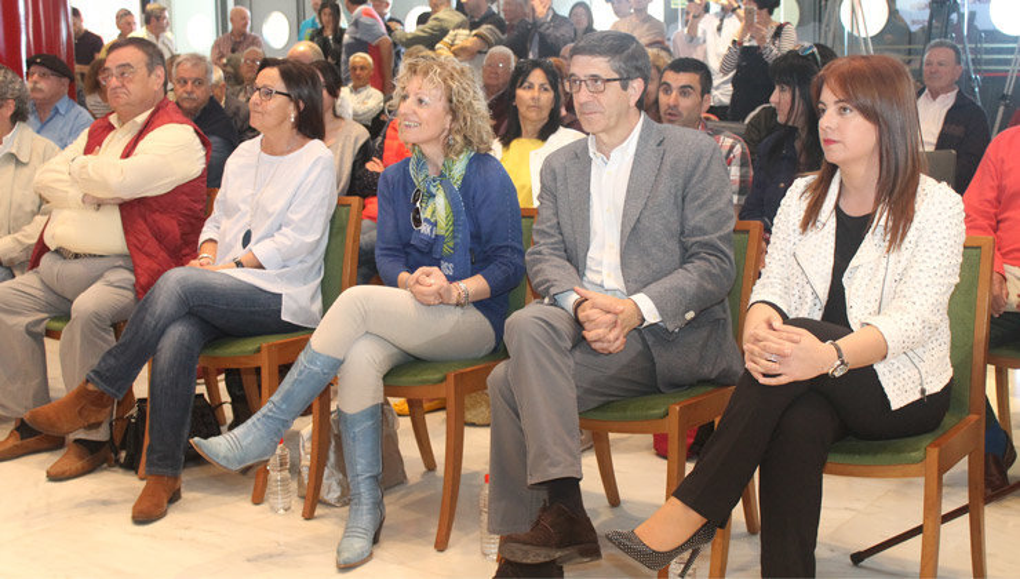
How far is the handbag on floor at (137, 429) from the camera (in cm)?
345.7
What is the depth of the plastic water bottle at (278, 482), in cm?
313.3
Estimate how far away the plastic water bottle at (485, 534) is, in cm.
272.7
